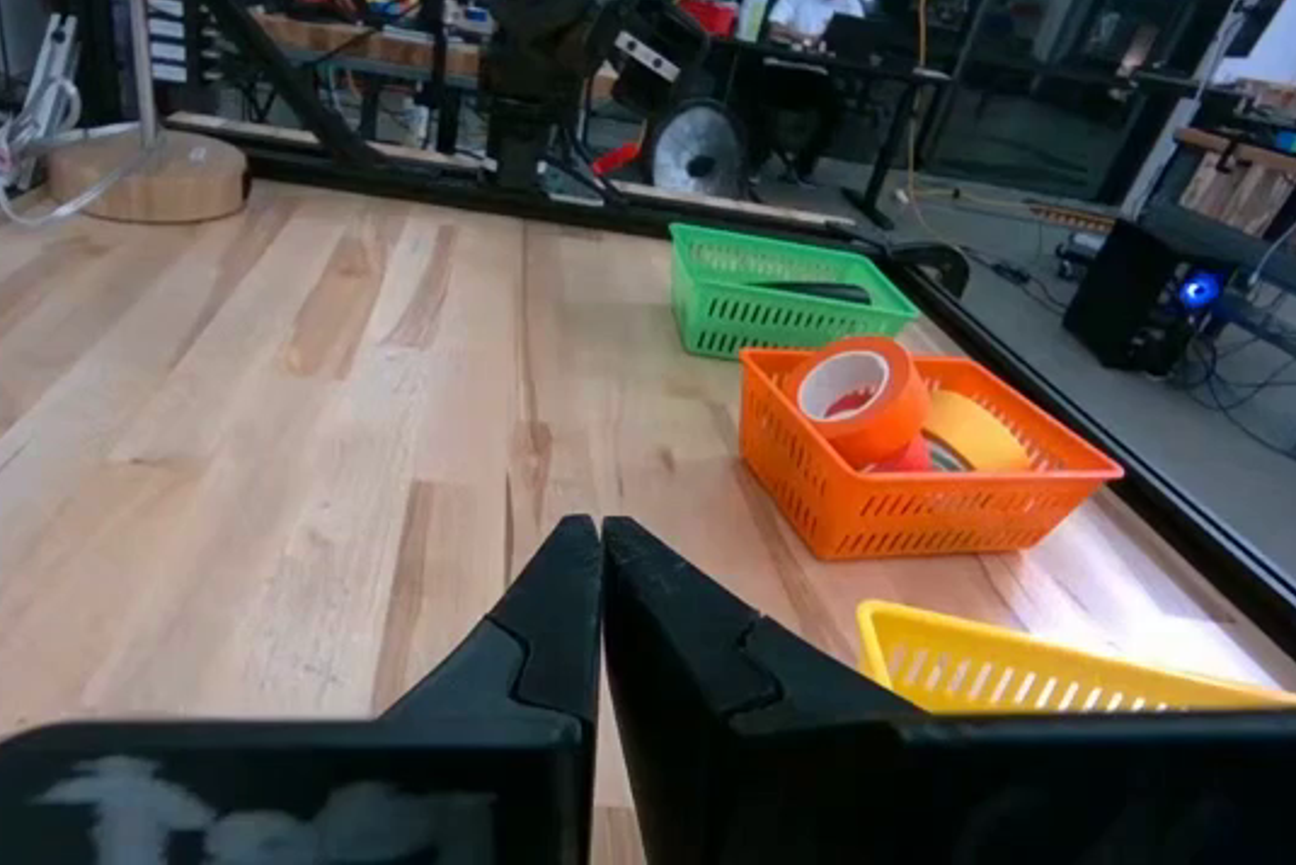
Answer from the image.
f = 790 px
Would you mind estimating how wide the tape located at 853,391 is (millimeters)? Answer: 51 mm
Depth reading at the orange basket located at 861,514 (millimeters)? Answer: 339 mm
What's the distance from my viewpoint to the tape located at 853,391 (millimeters)? Answer: 368 mm
